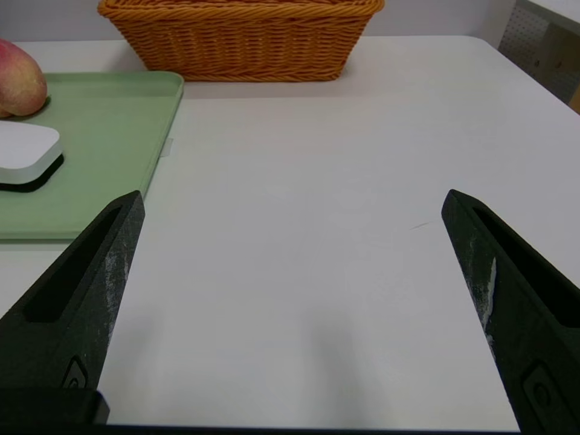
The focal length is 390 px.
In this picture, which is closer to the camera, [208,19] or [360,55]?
[208,19]

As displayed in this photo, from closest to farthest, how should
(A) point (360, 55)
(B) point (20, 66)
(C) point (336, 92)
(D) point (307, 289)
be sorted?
(D) point (307, 289) → (B) point (20, 66) → (C) point (336, 92) → (A) point (360, 55)

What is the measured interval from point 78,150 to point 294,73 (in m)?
0.25

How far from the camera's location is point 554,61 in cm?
85.7

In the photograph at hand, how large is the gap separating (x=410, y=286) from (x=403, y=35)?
476mm

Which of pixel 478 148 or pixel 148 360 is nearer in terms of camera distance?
pixel 148 360

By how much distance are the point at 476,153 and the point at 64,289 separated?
1.151ft

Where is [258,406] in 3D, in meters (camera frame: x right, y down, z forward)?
(-0.015, 0.089, 0.182)

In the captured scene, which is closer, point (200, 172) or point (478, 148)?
point (200, 172)

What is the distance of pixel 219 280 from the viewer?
237mm

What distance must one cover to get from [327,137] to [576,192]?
198 mm

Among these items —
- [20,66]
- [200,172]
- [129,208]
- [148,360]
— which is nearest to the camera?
[129,208]

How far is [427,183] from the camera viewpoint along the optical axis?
12.53 inches

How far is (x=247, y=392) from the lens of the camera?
0.613 ft

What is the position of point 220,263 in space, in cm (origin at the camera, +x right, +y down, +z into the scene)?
(-4.5, 2.9, 24.6)

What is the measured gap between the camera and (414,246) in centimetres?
26.5

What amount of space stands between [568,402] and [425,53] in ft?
1.78

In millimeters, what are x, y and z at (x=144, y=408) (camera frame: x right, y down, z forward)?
(-69, 90, 178)

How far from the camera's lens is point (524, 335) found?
3.26 inches

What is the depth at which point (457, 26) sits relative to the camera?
0.59 m

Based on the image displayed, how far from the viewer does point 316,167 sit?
0.33m

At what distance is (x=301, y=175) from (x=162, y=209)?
113 mm

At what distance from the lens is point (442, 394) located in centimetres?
19.2
